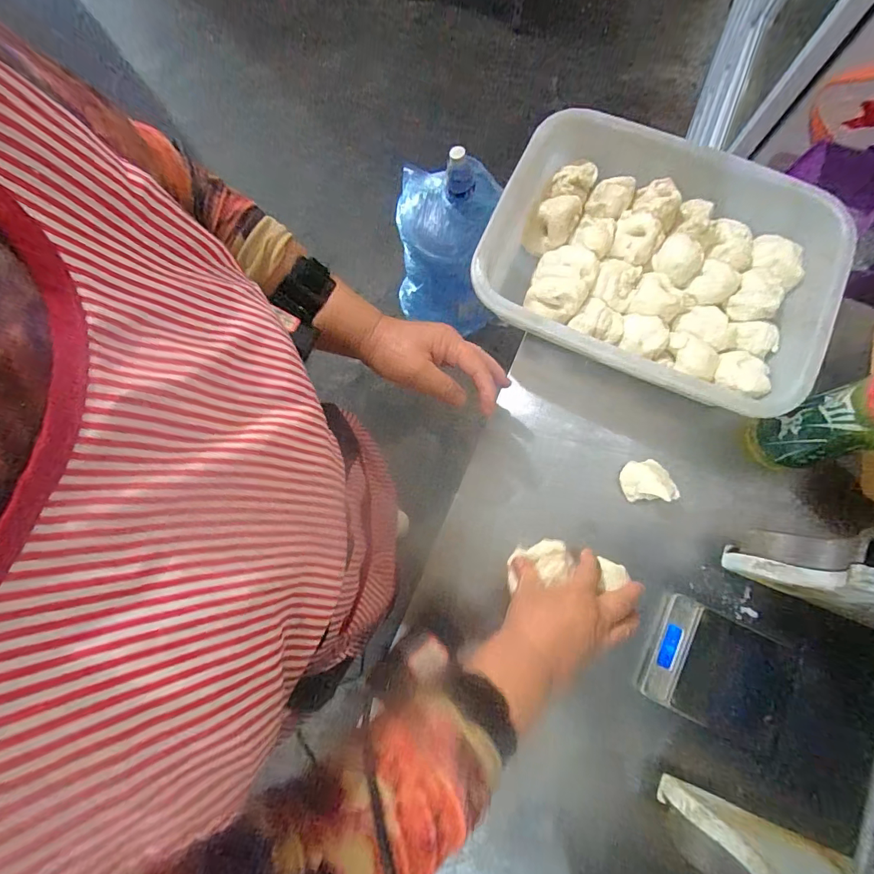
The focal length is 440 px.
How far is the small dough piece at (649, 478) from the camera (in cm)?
47.4
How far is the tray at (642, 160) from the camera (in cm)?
49.7
